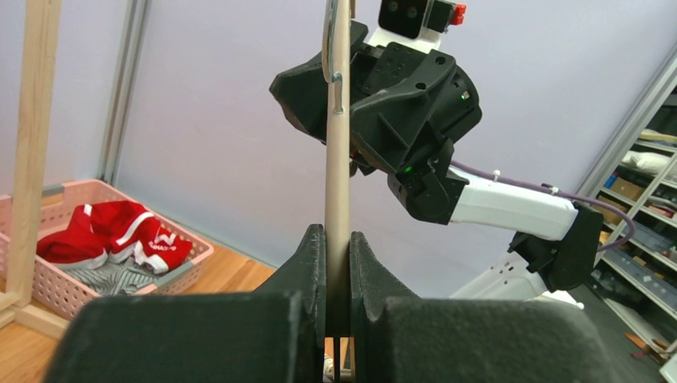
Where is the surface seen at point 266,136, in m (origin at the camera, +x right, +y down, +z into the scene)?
(-0.180, -0.134, 0.792)

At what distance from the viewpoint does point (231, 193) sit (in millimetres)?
844

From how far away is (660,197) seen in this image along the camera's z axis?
3.724 m

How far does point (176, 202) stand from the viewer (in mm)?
870

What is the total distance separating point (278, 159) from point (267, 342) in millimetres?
790

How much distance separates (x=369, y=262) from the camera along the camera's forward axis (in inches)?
4.12

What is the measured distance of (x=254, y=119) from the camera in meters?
0.783

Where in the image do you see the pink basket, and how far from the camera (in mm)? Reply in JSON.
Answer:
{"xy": [65, 290], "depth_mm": 453}

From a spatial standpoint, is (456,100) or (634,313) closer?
(456,100)

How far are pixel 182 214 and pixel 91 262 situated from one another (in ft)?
1.165

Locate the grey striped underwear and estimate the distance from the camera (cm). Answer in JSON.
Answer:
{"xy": [120, 274], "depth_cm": 51.3}

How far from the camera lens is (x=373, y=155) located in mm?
238

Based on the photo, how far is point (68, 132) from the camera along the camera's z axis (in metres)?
0.709

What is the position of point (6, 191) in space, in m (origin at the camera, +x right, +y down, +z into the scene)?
(-0.631, -0.007, 0.636)

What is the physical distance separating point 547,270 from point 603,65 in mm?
465

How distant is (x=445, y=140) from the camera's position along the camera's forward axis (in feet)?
1.183

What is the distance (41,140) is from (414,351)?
0.489 metres

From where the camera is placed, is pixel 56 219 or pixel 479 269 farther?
pixel 479 269

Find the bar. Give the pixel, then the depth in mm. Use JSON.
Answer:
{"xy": [338, 159], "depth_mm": 146}

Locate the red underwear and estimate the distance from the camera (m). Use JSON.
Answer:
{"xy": [112, 231], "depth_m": 0.574}

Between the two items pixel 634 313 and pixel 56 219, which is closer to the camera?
pixel 56 219
